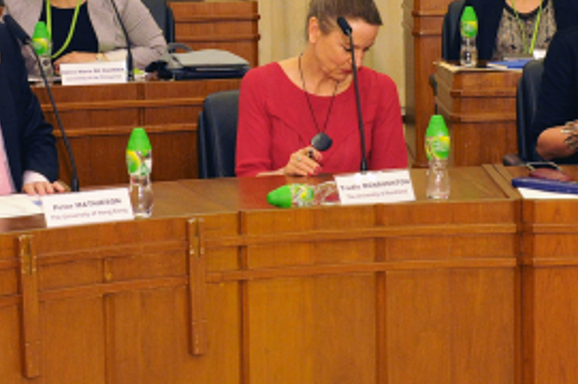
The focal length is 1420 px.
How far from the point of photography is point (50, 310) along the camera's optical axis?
107 inches

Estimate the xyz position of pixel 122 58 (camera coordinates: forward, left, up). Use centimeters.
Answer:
(489, 56, 45)

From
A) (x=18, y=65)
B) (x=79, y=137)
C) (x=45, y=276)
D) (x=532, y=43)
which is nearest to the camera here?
(x=45, y=276)

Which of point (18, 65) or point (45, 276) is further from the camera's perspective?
point (18, 65)

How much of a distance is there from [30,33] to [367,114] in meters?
1.88

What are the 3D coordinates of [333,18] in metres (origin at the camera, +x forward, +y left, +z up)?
(3.27, -0.10, 0.40)

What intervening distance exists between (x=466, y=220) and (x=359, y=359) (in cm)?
35

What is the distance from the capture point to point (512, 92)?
15.8 ft

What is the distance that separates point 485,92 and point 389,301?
207 cm

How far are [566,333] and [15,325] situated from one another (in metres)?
1.09

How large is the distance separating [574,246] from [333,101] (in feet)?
2.71

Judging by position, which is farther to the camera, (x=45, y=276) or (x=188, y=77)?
(x=188, y=77)

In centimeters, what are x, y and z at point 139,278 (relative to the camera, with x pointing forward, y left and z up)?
(278, 28, -16)

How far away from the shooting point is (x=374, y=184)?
2898 millimetres

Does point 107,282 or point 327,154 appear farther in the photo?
point 327,154

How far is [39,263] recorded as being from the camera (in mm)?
2699

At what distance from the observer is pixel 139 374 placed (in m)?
2.79

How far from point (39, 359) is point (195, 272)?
0.33 meters

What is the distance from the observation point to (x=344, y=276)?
113 inches

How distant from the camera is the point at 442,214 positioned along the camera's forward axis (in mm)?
2890

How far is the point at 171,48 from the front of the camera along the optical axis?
538 centimetres

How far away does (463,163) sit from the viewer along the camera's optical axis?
488 centimetres

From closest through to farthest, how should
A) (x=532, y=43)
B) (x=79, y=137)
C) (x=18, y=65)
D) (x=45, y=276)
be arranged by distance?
(x=45, y=276), (x=18, y=65), (x=79, y=137), (x=532, y=43)
